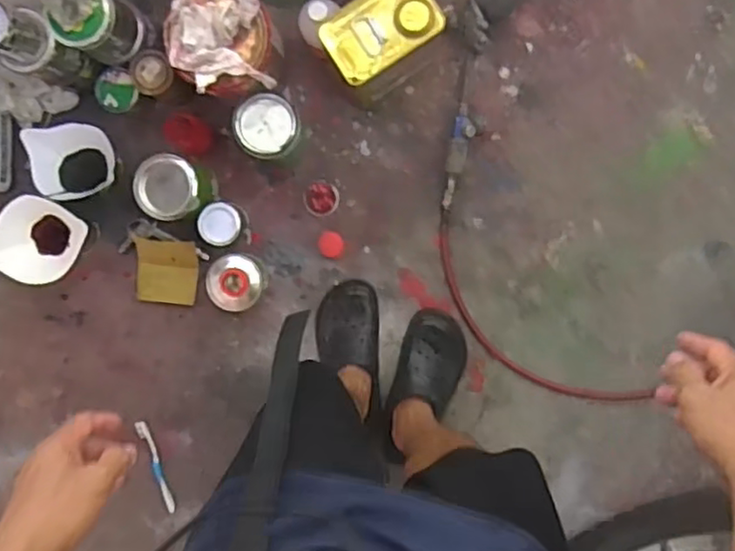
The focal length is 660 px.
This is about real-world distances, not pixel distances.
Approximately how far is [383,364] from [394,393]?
57 millimetres

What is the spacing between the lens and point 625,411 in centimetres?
124.6

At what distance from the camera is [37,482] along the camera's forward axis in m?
0.48

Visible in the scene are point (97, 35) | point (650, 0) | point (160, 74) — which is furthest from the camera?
point (650, 0)

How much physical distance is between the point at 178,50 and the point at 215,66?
0.192 feet

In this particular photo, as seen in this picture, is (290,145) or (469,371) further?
(469,371)

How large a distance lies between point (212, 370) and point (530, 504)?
2.267ft

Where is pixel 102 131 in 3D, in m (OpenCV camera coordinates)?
(-0.468, -0.253, 1.149)

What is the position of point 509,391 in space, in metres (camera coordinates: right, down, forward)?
(0.270, 0.219, 1.252)

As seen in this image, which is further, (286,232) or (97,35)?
(286,232)

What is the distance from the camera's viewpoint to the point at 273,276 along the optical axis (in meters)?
1.24

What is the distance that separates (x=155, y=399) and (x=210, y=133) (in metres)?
0.52

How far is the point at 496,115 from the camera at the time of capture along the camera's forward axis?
1.21 meters

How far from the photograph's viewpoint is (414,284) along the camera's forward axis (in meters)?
1.24

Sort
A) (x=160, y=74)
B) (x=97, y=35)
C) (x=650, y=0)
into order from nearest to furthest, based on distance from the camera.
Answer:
(x=97, y=35) < (x=160, y=74) < (x=650, y=0)

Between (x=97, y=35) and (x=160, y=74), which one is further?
(x=160, y=74)

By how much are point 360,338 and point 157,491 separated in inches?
19.46

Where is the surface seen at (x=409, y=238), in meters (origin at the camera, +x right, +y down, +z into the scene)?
(0.079, -0.070, 1.229)

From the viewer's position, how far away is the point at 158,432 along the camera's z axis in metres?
1.26

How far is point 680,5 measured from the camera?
118.4 centimetres

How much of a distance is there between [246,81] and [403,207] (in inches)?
14.43

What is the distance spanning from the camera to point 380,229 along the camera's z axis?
1.24 meters

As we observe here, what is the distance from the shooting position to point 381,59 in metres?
0.96
